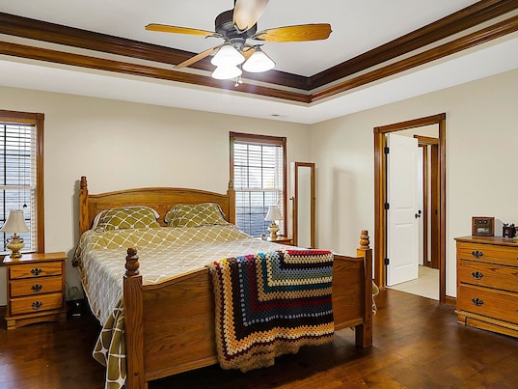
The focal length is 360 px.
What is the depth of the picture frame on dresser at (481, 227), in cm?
344.9
